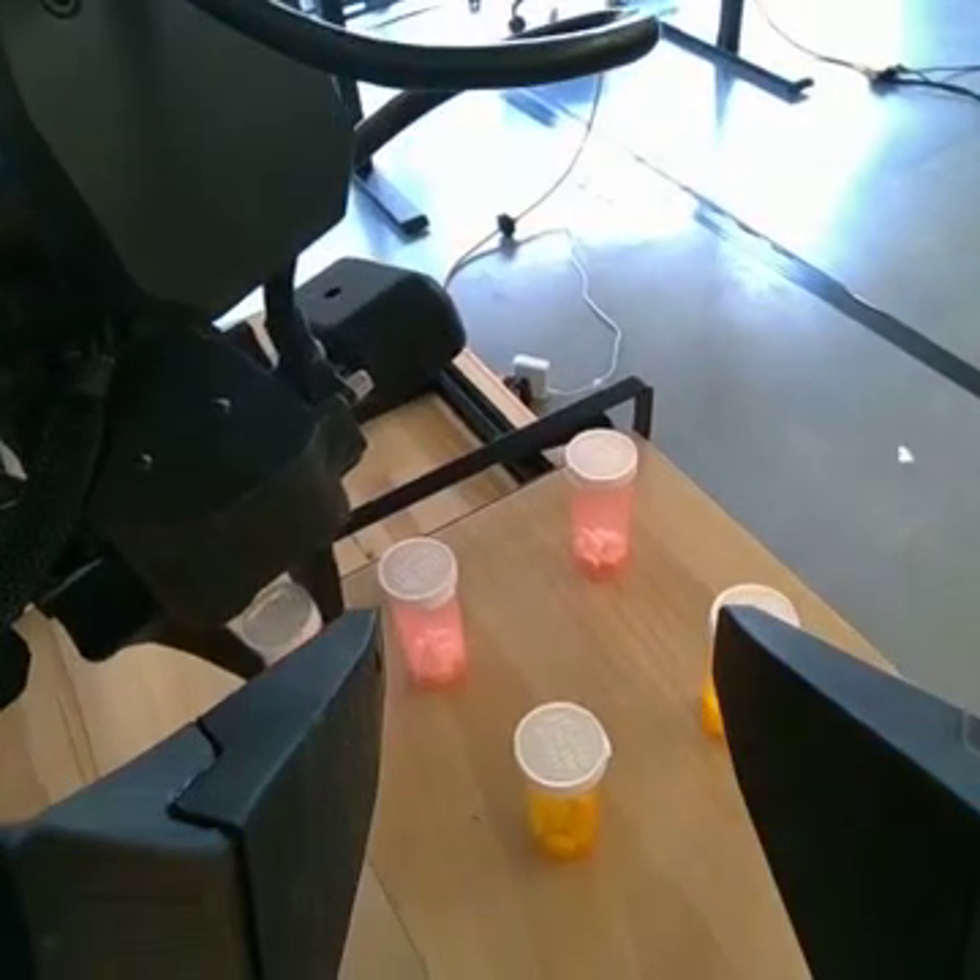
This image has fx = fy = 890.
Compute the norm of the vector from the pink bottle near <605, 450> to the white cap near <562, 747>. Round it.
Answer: About 12 cm apart.
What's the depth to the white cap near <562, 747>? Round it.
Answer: That's 25 cm.
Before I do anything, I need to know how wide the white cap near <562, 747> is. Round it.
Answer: 3 cm or so.
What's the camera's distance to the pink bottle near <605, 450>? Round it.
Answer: 33 cm from the camera.
